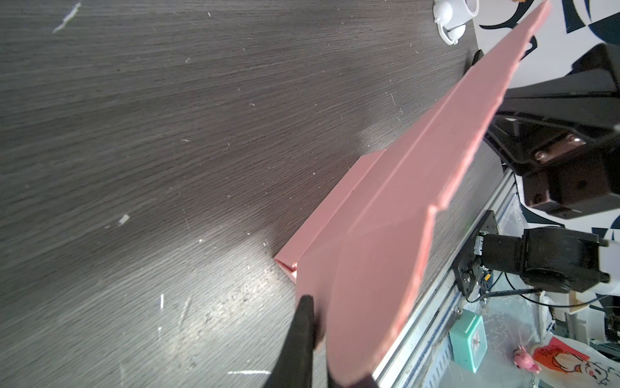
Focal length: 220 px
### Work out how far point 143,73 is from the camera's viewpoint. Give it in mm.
147 millimeters

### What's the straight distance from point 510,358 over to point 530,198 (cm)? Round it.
57 centimeters

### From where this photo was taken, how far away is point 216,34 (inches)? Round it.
7 inches

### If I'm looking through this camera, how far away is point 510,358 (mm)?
508 millimeters

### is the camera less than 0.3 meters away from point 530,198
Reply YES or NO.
YES

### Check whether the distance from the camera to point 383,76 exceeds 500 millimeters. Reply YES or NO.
NO

